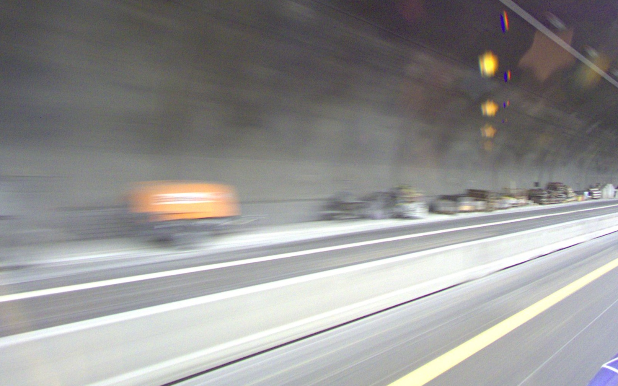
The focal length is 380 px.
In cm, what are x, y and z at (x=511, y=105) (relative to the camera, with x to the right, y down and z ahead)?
(1077, -447, 2007)

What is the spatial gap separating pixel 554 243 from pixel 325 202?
7.35m

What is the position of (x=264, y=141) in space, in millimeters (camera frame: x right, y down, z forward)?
(-1420, -1578, 11968)

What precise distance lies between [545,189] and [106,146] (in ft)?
84.0

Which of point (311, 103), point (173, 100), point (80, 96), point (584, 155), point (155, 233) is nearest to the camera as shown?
point (155, 233)

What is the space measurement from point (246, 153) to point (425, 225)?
20.9ft

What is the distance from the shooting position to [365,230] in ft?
37.4

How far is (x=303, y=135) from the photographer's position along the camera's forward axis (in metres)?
12.9

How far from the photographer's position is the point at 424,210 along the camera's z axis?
15.6 metres

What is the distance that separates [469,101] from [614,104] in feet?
56.5

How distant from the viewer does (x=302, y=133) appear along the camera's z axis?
42.1ft

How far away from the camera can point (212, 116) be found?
10659mm

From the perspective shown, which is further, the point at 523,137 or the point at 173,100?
the point at 523,137

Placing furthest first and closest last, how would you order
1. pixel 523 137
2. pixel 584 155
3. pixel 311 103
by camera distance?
pixel 584 155, pixel 523 137, pixel 311 103

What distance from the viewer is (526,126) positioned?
75.2 feet

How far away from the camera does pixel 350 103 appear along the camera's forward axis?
13573 millimetres

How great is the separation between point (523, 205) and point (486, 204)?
5.43 metres

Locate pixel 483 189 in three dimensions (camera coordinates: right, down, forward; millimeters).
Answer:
(8797, -185, 19203)

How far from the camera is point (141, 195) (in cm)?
809

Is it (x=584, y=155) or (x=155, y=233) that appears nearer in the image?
(x=155, y=233)

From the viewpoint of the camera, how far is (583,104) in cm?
2440

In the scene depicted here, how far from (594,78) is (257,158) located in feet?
65.4
